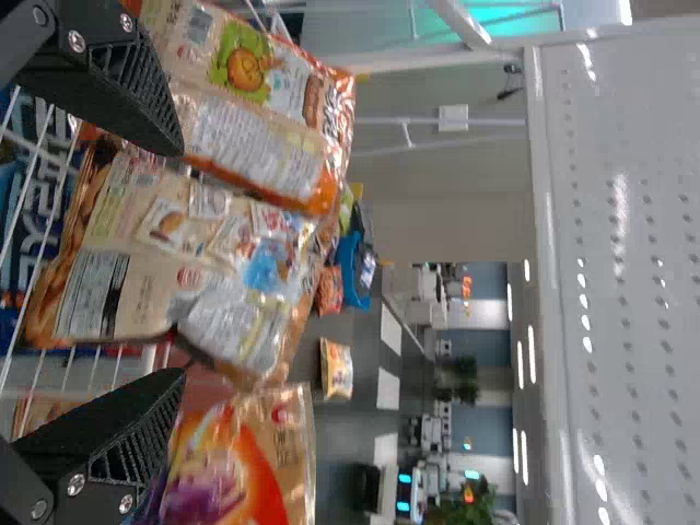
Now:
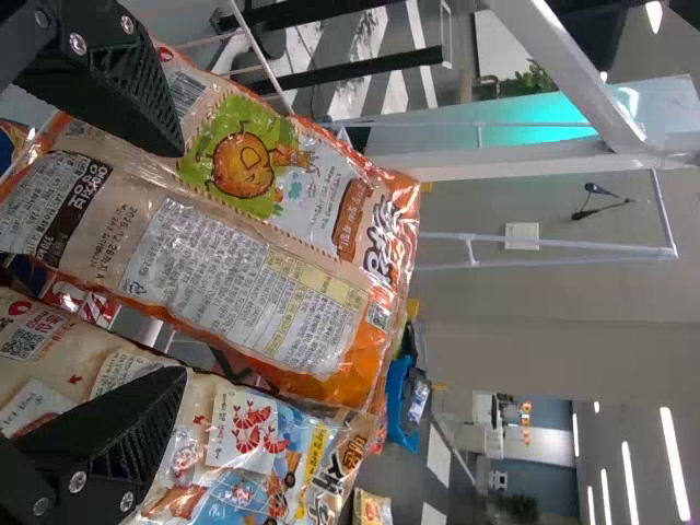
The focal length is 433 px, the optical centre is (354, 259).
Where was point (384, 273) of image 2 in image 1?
[335, 136]
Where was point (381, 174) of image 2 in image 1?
[327, 71]
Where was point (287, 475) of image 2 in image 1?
[293, 242]
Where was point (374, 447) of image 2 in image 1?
[334, 307]
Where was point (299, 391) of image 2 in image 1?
[291, 206]
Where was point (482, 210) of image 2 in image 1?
[418, 95]
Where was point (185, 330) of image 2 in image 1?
[223, 174]
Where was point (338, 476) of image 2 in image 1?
[319, 247]
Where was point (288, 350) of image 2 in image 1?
[284, 182]
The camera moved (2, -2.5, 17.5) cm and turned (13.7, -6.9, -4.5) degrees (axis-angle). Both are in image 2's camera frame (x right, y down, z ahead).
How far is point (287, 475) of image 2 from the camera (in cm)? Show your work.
Same point in image 1: (293, 242)
Lens distortion: small
Corrected for the turn = (293, 242) rotated by (-13.7, 6.9, 4.5) degrees = (343, 344)
Parallax in y = 344 − 475 = -131 px
Pixels from centre = 344 − 259 = 85 px
Depth = (focal length × move down − pixels from centre × move ahead) / parallax = (433 × (-2.5) − 85 × 17.5) / (-131) = (-1082.5 − 1487.5) / (-131) = -2570 / (-131) = 19.6 cm
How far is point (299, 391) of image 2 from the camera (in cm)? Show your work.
Same point in image 1: (291, 206)
Lens distortion: small
Corrected for the turn = (291, 206) rotated by (-13.7, 6.9, 4.5) degrees = (344, 307)
Parallax in y = 307 − 391 = -84 px
Pixels from centre = 307 − 259 = 48 px
Depth = (focal length × move down − pixels from centre × move ahead) / parallax = (433 × (-2.5) − 48 × 17.5) / (-84) = (-1082.5 − 840) / (-84) = -1922.5 / (-84) = 22.9 cm
